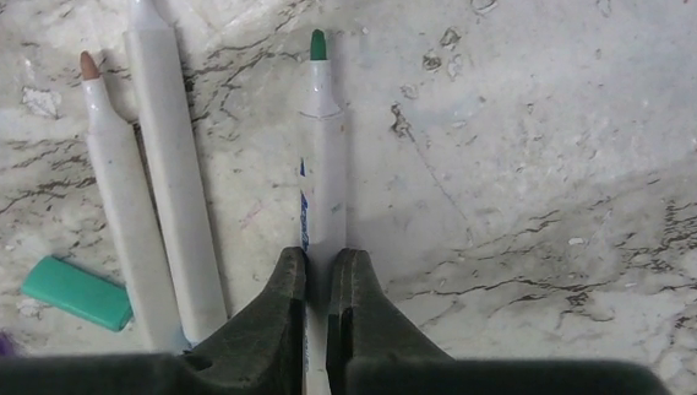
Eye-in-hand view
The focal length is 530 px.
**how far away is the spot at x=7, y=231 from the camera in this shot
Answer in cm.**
approximately 16.1 cm

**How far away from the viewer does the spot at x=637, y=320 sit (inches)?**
approximately 5.9 in

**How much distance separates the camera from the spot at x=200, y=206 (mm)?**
approximately 148 mm

